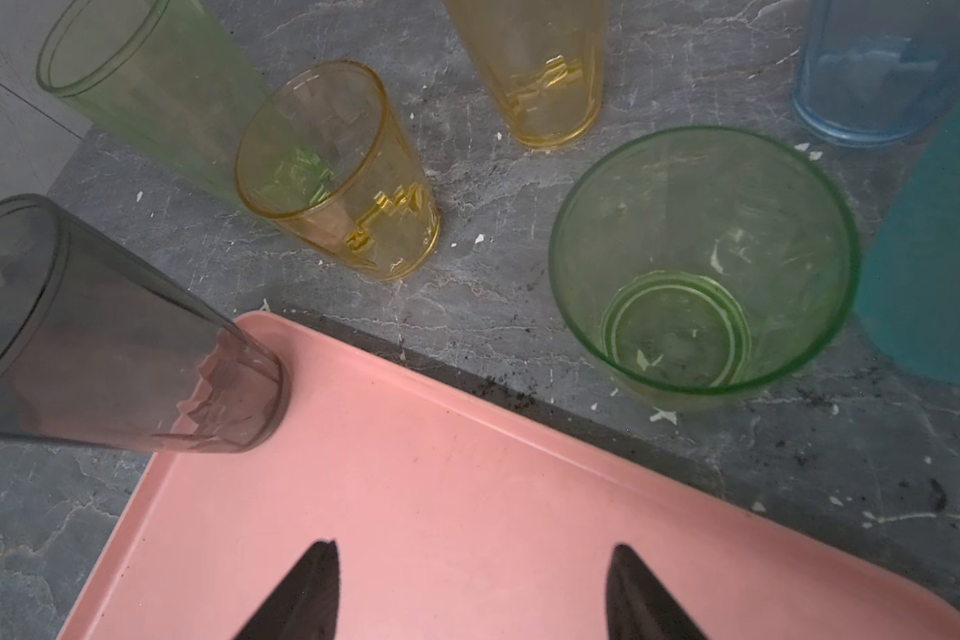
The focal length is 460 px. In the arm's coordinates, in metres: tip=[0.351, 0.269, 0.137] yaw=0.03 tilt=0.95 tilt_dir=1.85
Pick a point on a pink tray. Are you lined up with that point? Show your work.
Pink tray: pixel (473, 512)
Where the gripper would land if lowered vertically: (556, 545)
Gap right in the picture ≈ -0.039 m
Gap up in the picture ≈ 0.013 m
Picture right, in the arm's axes = (cos(yaw), sin(yaw)) = (cos(0.03), sin(0.03)) = (1.000, 0.030)
Picture up, in the arm's axes = (-sin(yaw), cos(yaw)) = (-0.030, 1.000)
Move = gap right × picture right + gap up × picture up = -0.039 × (1.000, 0.030) + 0.013 × (-0.030, 1.000) = (-0.039, 0.012) m
New position = tip + move = (0.351, 0.269) + (-0.039, 0.012) = (0.312, 0.281) m
Length of the move = √((-0.039)² + 0.012²) = 0.041 m
Lined up (within 0.02 m)? 0.041 ≥ 0.02, so no
